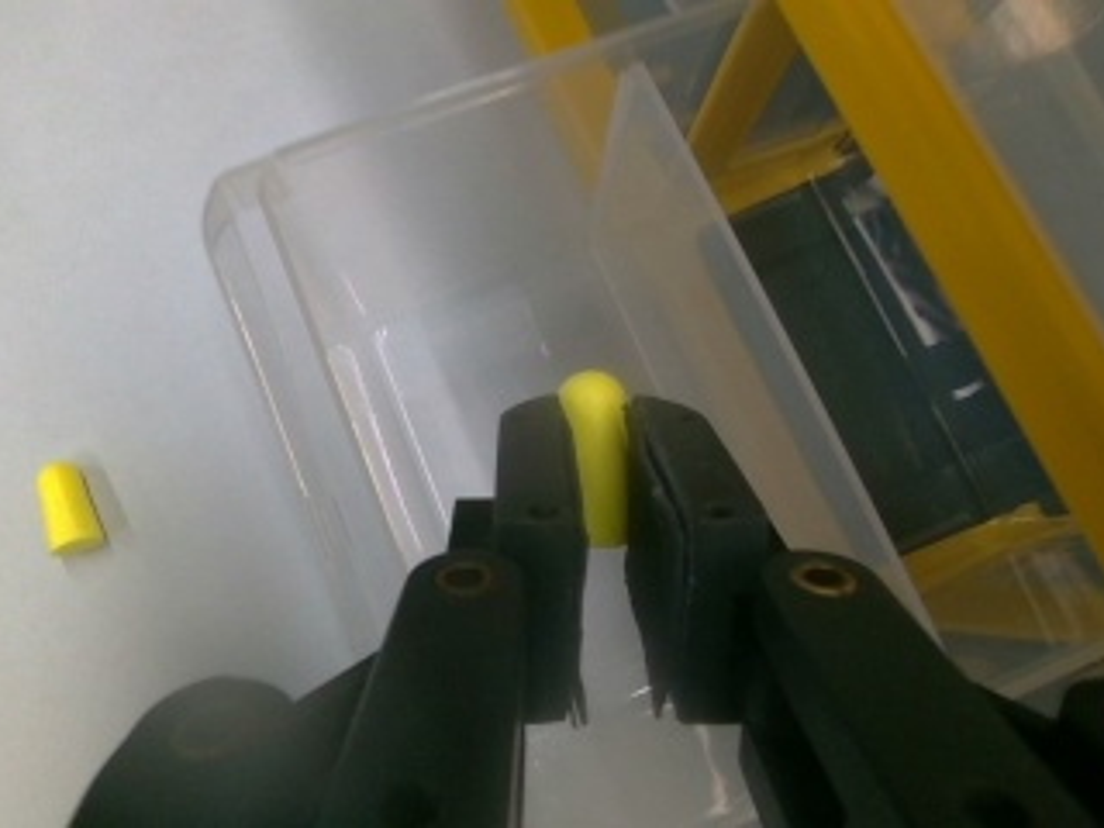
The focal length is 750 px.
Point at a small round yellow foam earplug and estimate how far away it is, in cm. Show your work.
Pixel: (70, 522)
Opposite edges: (61, 465), (77, 550)
Span in the image = sqrt((77 - 61)^2 + (550 - 465)^2) = 86 px
Actual span: about 2.3 cm
Depth = focal length * actual span / span in the image = 750 * 2.3 / 86 = 20.1 cm
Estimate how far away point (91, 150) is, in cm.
22.8
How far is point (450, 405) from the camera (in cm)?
21.5
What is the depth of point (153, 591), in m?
0.201
